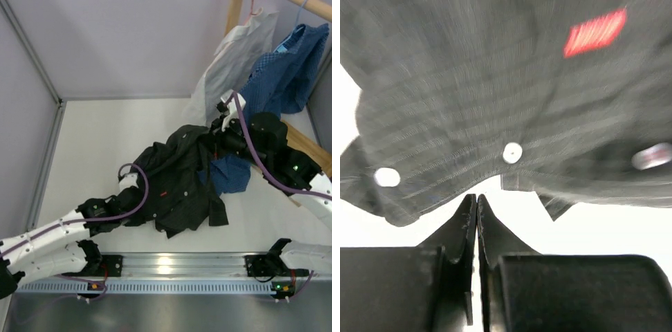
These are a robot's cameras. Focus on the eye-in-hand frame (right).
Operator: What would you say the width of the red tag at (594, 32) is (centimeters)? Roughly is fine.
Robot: about 2 centimeters
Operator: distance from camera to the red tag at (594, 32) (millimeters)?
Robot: about 162 millimeters
